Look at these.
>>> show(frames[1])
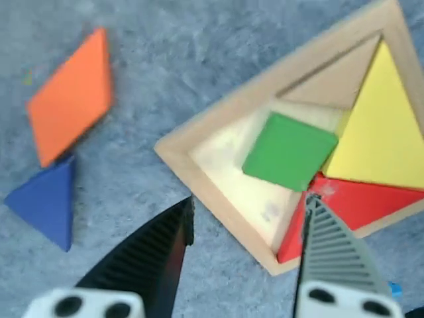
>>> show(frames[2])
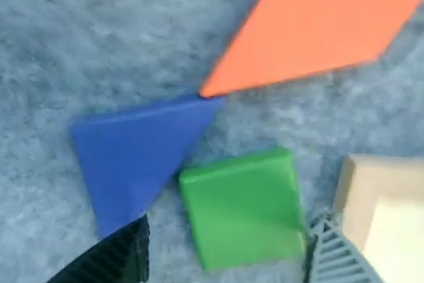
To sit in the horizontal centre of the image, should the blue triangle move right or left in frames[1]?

Right.

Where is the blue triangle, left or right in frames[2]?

Left.

